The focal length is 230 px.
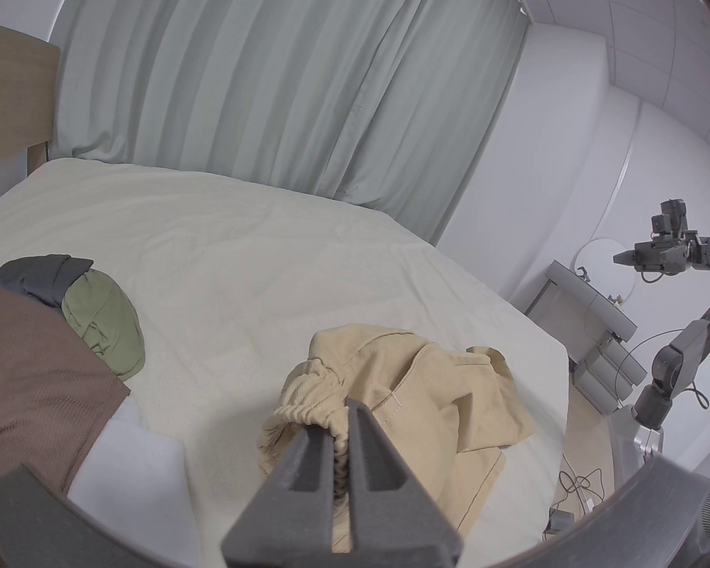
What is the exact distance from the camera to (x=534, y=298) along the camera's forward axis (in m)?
2.012

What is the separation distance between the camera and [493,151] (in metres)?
1.729

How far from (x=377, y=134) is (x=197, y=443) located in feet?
5.008

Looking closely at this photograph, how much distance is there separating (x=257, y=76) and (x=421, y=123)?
1049 mm

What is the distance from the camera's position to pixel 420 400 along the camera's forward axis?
11.6 centimetres

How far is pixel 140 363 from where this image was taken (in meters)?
0.175

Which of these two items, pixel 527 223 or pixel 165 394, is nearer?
pixel 165 394

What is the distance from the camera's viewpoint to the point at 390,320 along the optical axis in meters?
0.451

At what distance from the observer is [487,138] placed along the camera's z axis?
1.691m

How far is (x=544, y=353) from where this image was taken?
65.8 centimetres

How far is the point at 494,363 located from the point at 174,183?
40.11 inches

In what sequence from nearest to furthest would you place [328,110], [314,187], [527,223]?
1. [328,110]
2. [314,187]
3. [527,223]

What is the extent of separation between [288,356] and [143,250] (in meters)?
0.323

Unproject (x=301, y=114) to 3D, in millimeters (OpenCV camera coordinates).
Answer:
(-251, -845, 970)

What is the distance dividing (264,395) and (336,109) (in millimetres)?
1343

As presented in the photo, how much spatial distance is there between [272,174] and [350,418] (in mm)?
1252

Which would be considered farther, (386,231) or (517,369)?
(386,231)

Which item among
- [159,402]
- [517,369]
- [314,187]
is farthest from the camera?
[314,187]

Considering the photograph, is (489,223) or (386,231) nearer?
(386,231)

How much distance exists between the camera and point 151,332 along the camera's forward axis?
8.36 inches

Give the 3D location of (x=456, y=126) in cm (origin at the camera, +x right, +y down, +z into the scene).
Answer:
(79.3, -118.9, 147.8)

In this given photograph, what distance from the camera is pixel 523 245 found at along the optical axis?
1818mm

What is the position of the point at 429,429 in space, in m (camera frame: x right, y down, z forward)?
(0.041, 0.078, 0.110)
